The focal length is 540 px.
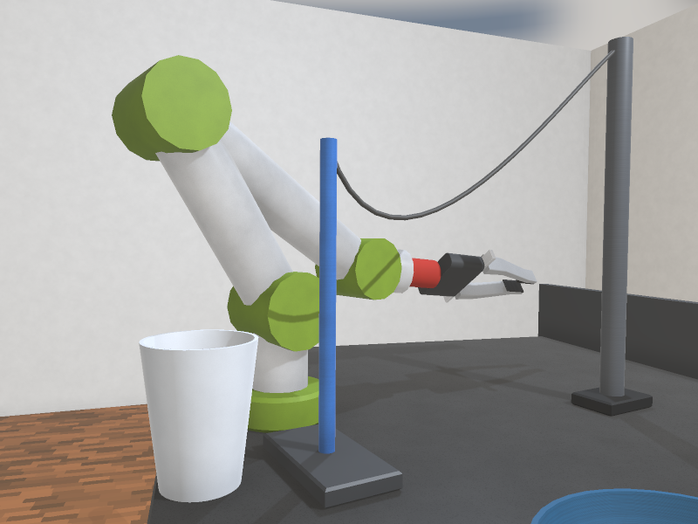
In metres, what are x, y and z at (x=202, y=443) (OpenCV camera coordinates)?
(-0.105, 0.130, 0.388)

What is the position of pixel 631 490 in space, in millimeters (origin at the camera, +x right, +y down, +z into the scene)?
(163, 132, 311)

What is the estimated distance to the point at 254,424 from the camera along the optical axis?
53.6cm

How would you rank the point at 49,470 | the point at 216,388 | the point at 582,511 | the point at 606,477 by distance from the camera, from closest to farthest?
the point at 582,511, the point at 216,388, the point at 606,477, the point at 49,470

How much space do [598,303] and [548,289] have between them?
14.2cm

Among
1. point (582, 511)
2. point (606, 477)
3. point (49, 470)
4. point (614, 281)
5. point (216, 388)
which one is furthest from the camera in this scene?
point (49, 470)

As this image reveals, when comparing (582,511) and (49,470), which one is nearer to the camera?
(582,511)

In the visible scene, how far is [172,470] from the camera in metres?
0.391

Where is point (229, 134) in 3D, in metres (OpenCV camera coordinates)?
(-0.115, -0.122, 0.517)

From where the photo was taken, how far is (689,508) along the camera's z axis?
0.301 metres

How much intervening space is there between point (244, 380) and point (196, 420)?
4.4cm

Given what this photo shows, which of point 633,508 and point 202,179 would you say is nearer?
point 633,508

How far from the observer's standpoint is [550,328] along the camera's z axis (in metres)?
1.083

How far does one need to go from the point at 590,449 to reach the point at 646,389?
0.265 metres

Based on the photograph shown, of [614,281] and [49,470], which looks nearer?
[614,281]

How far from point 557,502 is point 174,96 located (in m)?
0.412

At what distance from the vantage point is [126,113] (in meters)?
0.479

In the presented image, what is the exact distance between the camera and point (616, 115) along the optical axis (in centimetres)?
61.2

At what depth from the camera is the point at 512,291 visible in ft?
2.832

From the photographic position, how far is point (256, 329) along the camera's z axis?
54.8 cm

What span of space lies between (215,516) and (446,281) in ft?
1.637

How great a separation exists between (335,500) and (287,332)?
18.9 cm

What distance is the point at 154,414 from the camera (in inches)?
15.45
